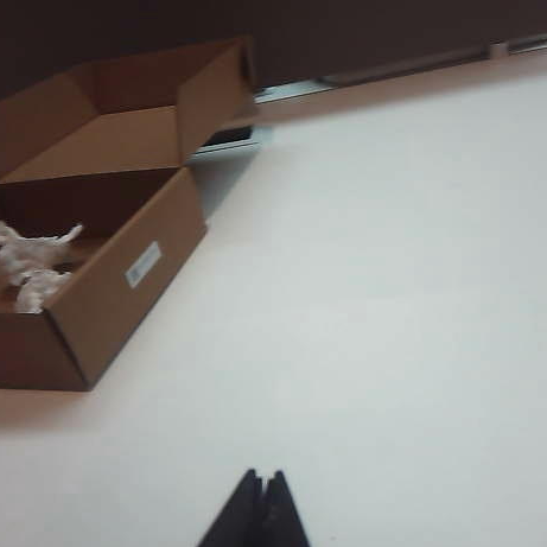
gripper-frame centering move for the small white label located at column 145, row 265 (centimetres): left: 12 and down: 10
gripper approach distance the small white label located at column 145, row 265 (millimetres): 262
